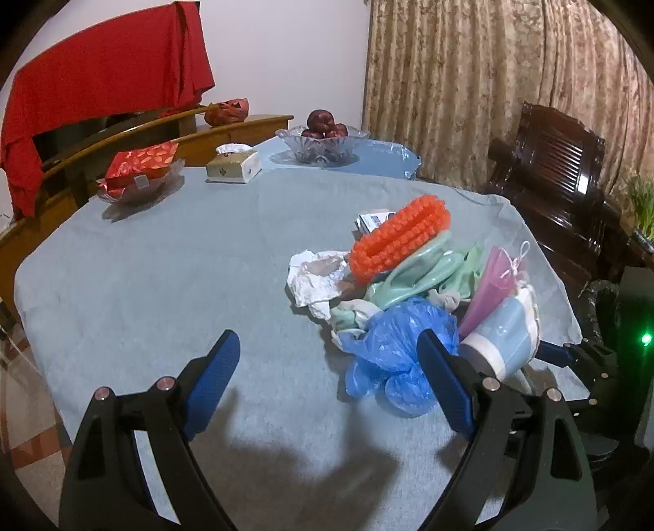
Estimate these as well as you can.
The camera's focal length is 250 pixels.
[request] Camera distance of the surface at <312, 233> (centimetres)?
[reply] Roughly 36.2 centimetres from the viewpoint.
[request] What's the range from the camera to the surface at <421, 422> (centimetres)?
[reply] 15.7 centimetres, roughly.
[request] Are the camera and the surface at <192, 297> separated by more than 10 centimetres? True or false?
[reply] True.
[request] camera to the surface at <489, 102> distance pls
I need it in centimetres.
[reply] Around 138.4 centimetres.
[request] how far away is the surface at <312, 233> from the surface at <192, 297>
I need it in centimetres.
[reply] Just about 18.8 centimetres.
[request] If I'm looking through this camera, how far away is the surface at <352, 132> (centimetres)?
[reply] Its depth is about 69.7 centimetres.
